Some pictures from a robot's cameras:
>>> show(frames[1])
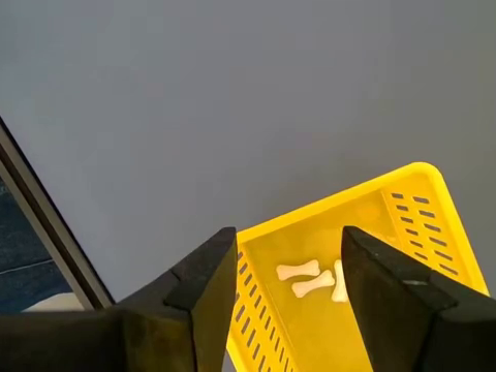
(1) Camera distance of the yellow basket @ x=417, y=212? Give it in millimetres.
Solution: Judging by eye, the yellow basket @ x=417, y=212 is 159 mm from the camera.
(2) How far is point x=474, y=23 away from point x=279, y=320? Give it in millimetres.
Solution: Taking depth into account, point x=474, y=23 and point x=279, y=320 are 202 mm apart.
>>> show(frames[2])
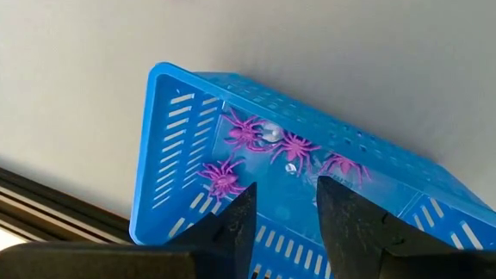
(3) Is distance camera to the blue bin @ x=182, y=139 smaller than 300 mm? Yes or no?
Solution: Yes
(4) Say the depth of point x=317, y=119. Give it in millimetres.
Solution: From the lens, point x=317, y=119 is about 131 mm away.
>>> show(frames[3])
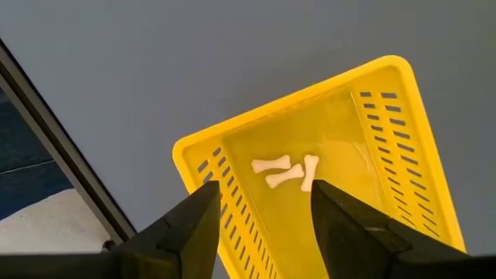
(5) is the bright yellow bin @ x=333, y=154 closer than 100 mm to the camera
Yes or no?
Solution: No
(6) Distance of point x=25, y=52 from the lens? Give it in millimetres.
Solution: Looking through the camera, point x=25, y=52 is about 194 mm away.
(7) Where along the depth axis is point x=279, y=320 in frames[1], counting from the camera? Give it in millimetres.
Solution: Measured from the camera, point x=279, y=320 in frames[1] is 210 mm away.
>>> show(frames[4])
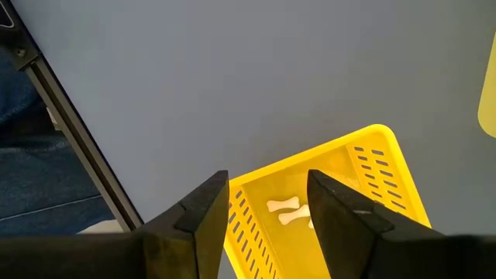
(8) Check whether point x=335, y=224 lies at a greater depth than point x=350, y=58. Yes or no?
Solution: No
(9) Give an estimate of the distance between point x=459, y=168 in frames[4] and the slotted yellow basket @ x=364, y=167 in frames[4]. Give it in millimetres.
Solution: The direct distance between point x=459, y=168 in frames[4] and the slotted yellow basket @ x=364, y=167 in frames[4] works out to 72 mm.
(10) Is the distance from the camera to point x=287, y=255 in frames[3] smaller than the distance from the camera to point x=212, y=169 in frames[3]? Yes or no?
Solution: No
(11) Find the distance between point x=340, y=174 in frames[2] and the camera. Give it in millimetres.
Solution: From the lens, point x=340, y=174 in frames[2] is about 165 mm away.
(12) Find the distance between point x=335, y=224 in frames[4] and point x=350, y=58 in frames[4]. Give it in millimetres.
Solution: The actual distance between point x=335, y=224 in frames[4] and point x=350, y=58 in frames[4] is close to 144 mm.
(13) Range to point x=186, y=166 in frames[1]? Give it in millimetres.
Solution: The photo places point x=186, y=166 in frames[1] at a depth of 206 mm.
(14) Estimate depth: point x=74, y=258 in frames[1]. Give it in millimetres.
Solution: The z-distance from the camera to point x=74, y=258 in frames[1] is 225 mm.
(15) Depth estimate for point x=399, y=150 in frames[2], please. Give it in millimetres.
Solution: The distance between the lens and point x=399, y=150 in frames[2] is 139 mm.
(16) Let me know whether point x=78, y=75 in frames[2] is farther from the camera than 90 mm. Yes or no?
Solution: Yes
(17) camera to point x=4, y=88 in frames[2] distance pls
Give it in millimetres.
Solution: The depth of point x=4, y=88 in frames[2] is 239 mm.
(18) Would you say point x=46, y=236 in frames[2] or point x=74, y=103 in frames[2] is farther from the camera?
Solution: Of point x=46, y=236 in frames[2] and point x=74, y=103 in frames[2], the camera is farther from point x=46, y=236 in frames[2].
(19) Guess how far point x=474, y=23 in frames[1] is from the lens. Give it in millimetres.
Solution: Point x=474, y=23 in frames[1] lies at roughly 172 mm from the camera.
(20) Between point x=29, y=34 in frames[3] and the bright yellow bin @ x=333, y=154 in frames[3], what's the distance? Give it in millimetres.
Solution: The segment joining point x=29, y=34 in frames[3] and the bright yellow bin @ x=333, y=154 in frames[3] has a length of 215 mm.
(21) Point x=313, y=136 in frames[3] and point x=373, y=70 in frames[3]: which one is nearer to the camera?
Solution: Weighing point x=313, y=136 in frames[3] against point x=373, y=70 in frames[3] for camera distance, the nearer is point x=373, y=70 in frames[3].
